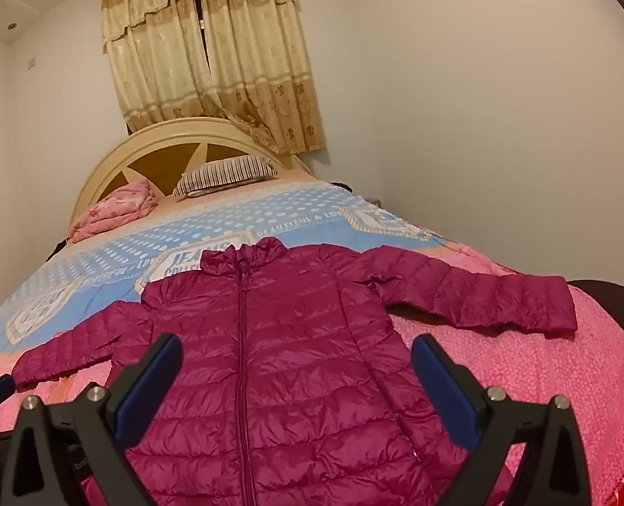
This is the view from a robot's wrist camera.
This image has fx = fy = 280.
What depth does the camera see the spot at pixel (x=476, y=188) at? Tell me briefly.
The camera is 1247 mm from the spot at pixel (x=476, y=188).
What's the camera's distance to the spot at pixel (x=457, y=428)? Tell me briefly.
I'd say 67 mm.
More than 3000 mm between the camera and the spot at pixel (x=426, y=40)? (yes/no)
no
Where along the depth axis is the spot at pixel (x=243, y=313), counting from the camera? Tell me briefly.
It's roughly 420 mm from the lens.
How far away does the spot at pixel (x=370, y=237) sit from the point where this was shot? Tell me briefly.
668 mm, roughly.
